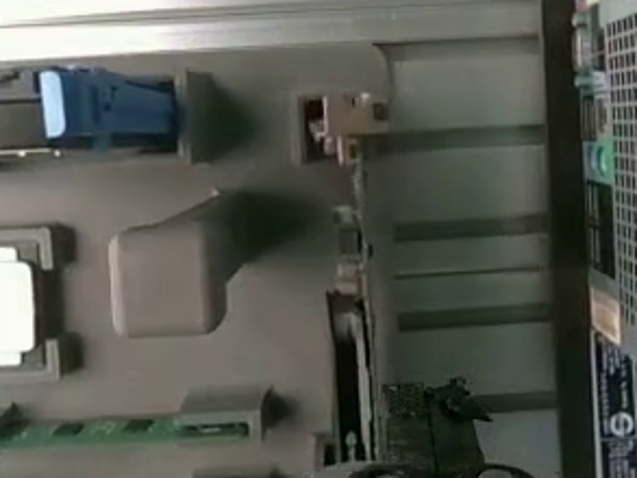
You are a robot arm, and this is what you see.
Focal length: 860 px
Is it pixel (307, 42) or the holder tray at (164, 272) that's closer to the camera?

The holder tray at (164, 272) is nearer.

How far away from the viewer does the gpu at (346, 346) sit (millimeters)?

Maybe 303mm.

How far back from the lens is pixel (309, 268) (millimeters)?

379mm, roughly.

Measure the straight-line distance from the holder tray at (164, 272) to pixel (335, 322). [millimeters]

My estimate is 87mm.

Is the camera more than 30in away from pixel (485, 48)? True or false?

false

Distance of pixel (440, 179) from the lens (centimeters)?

It's 37.5cm away.

